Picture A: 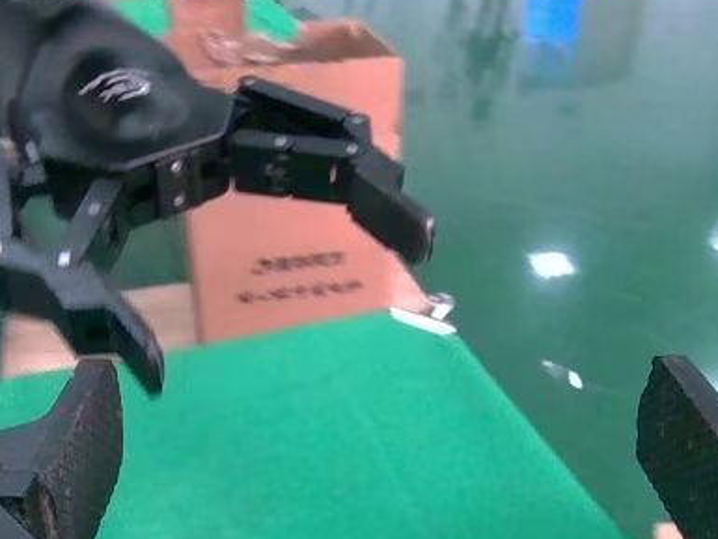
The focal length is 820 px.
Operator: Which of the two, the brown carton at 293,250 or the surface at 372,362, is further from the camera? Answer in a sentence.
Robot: The brown carton at 293,250 is more distant.
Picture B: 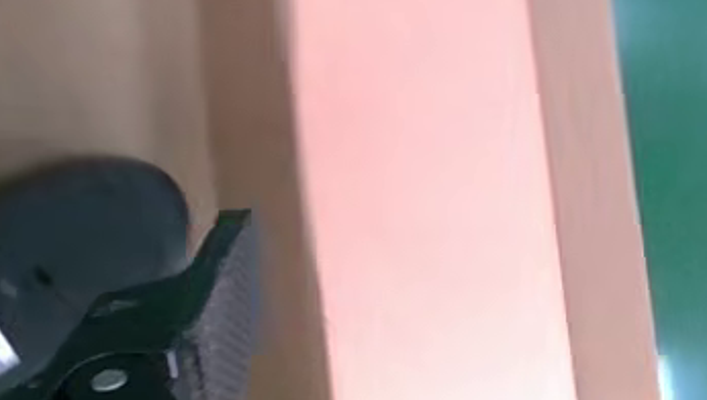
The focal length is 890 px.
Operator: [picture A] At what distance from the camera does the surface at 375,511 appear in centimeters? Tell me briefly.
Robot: 68 cm.
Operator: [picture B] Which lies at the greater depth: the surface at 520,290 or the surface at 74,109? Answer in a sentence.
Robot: It would be the surface at 520,290.
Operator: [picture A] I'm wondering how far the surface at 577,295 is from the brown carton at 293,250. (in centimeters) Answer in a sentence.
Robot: I'd say 96 cm.
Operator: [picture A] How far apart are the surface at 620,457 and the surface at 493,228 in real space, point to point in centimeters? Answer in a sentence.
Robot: The distance is about 97 cm.
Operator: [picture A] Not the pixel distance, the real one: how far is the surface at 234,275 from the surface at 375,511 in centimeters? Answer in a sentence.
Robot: They're about 81 cm apart.
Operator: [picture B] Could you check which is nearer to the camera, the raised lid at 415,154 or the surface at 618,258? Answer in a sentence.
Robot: The raised lid at 415,154 is in front.
